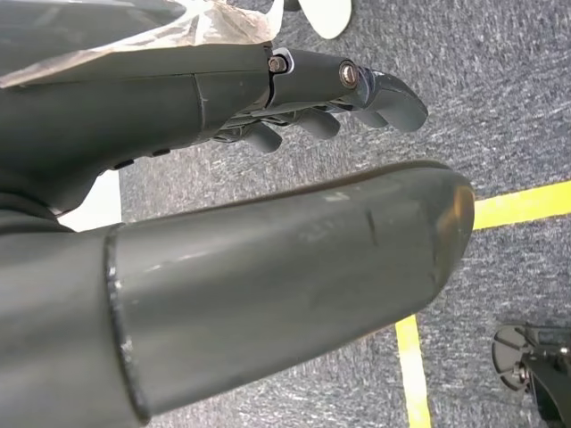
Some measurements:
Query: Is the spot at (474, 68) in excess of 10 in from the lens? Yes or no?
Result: yes
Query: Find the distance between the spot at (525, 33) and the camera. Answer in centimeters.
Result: 53.9 cm
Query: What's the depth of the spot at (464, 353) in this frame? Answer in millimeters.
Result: 581 mm
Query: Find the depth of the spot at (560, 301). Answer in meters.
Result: 0.493 m
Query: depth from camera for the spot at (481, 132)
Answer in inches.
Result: 22.9 in
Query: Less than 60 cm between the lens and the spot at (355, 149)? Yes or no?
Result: no
